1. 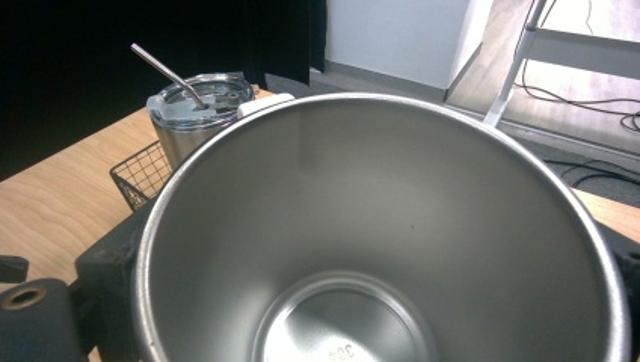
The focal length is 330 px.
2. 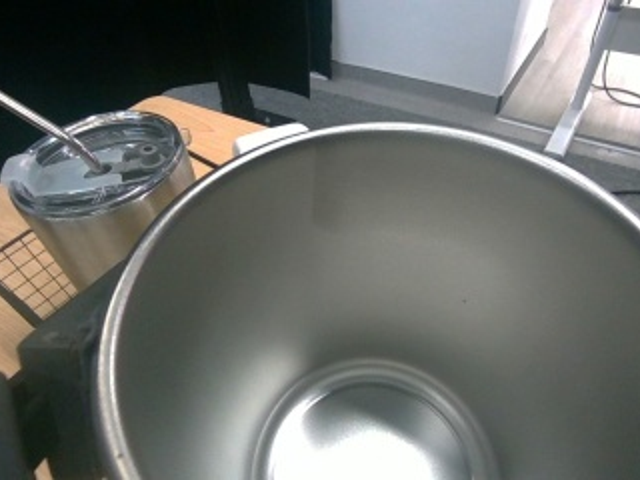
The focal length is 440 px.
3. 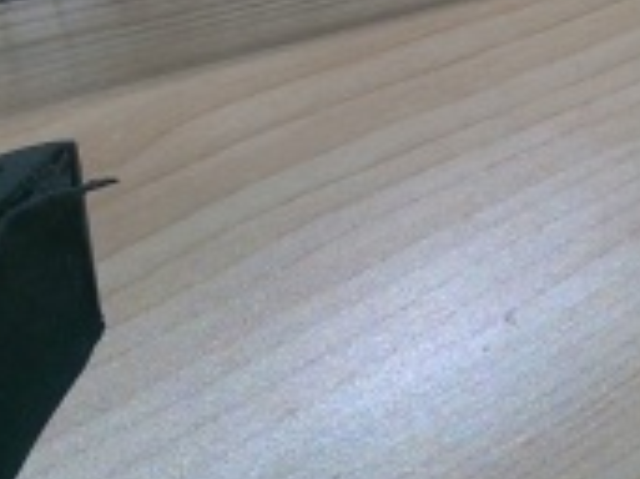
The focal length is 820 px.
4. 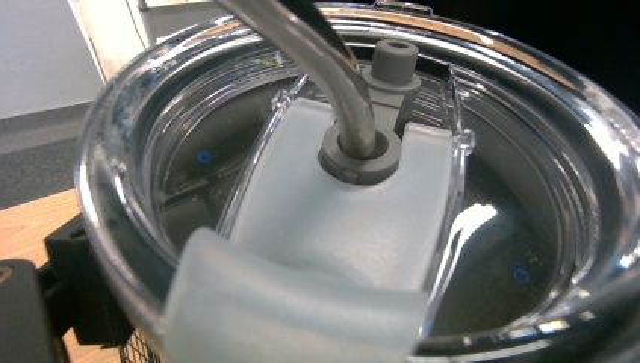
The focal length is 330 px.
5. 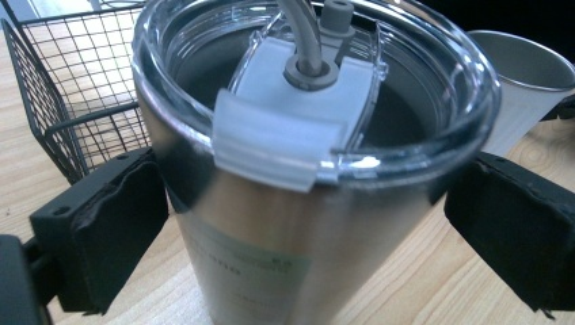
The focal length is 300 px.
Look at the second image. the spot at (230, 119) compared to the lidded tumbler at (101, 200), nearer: the lidded tumbler at (101, 200)
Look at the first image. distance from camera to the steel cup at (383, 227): 4.3 in
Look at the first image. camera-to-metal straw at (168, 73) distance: 10.2 in
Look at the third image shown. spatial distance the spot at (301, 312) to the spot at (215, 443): 1.2 in
